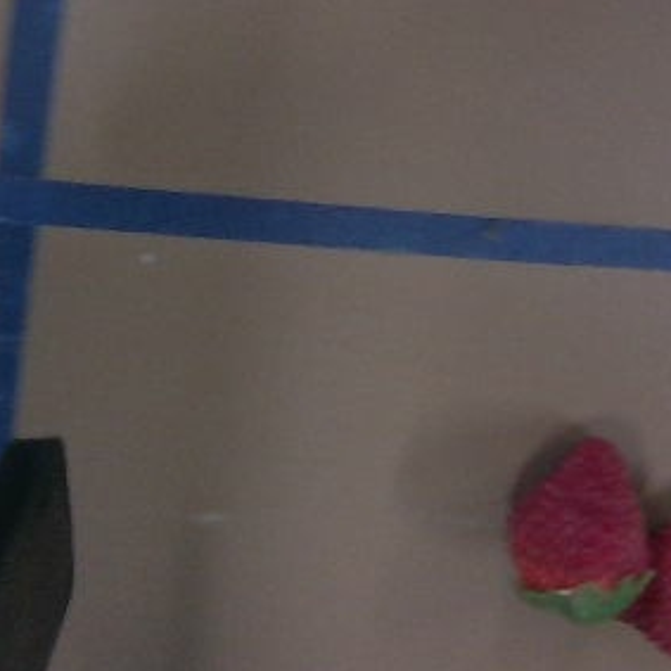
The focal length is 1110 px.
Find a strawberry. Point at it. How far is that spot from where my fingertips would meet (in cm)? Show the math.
Where the fingertips would meet: pixel (397, 467), depth ≈ 15.9 cm
Strawberry: pixel (579, 551), depth ≈ 24.1 cm
Ahead = object depth - fingertip depth = 24.1 - 15.9 = 8.2 cm
Right of the fingertips ≈ 4.5 cm
Down from the fingertips ≈ 3.8 cm
Straight-line distance = √(ahead² + right² + down²) = √(8.2² + 4.5² + 3.8²) = 10.1 cm
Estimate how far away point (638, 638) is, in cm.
28.6
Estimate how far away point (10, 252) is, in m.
0.224
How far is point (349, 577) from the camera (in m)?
0.265
